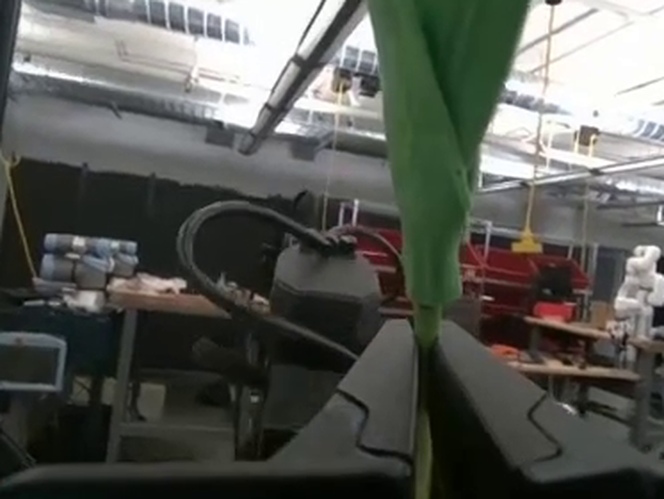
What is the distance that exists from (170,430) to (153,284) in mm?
706

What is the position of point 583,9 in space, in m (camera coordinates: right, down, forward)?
(1.674, -1.593, 3.691)

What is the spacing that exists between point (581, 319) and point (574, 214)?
1.191 meters

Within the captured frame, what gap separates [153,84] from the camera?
4.815m

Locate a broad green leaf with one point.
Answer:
[444,81]

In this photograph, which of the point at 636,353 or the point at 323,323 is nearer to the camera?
the point at 323,323

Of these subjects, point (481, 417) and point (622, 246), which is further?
point (622, 246)

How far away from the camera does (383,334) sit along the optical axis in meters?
0.097

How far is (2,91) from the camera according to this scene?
0.615 meters

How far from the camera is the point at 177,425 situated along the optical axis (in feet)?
9.376

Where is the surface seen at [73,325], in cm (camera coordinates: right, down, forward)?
(-109.2, 32.1, 250.5)

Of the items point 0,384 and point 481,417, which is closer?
point 481,417

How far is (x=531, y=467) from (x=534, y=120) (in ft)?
17.589

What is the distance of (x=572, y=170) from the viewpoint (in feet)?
16.609

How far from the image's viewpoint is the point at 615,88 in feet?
14.944

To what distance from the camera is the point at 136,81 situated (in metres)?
4.812

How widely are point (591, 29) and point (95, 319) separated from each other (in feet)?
11.887

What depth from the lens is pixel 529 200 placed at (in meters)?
4.954
